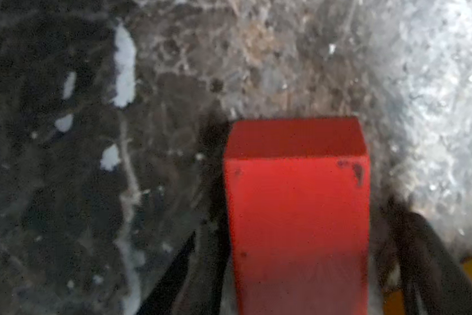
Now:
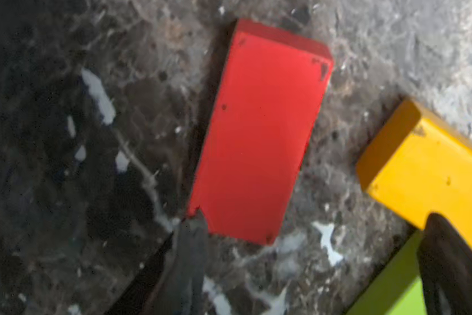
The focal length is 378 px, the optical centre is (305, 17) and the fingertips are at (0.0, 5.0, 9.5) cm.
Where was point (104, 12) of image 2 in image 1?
out of view
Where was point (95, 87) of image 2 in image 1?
[124, 55]
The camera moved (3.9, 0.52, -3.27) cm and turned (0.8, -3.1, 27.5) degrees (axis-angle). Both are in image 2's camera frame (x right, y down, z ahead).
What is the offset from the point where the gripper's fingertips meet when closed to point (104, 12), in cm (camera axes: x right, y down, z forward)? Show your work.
Same point in image 1: out of view, so can't triangulate
Depth ≈ 11.5 cm
Right of the camera = (x - centre x) × depth / focal length = (104 - 305) × 11.5 / 378 = -6.1 cm
Down from the camera = (y - centre y) × depth / focal length = (12 - 17) × 11.5 / 378 = -0.2 cm
From the fingertips = (right, down, depth) - fingertips = (-6.1, -0.2, 11.5) - (0.0, 5.0, 9.5) = (-6.1, -5.2, 2.0) cm
Would closing now pinch that exact spot? no
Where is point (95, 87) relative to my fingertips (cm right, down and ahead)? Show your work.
Same point in image 1: (124, 55)
Lens distortion: small
With the camera's turn undone = (124, 55) rotated by (-0.8, 3.1, -27.5) degrees = (185, 132)
Shift in x = 185 - 95 = 90 px
Pixels from centre = 185 - 305 = -120 px
Depth = (focal length × move right - pixels from centre × move ahead) / shift = (378 × 3.9 - (-120) × (-3.27)) / 90 = (1474.2 - 392.4) / 90 = 1081.8 / 90 = 12.0 cm
Right of the camera = (x - centre x) × depth / focal length = (95 - 305) × 12.0 / 378 = -6.7 cm
Down from the camera = (y - centre y) × depth / focal length = (87 - 17) × 12.0 / 378 = 2.2 cm
From the fingertips = (right, down, depth) - fingertips = (-6.7, 2.2, 12.0) - (0.0, 5.0, 9.5) = (-6.7, -2.8, 2.5) cm
Would closing now pinch that exact spot? no
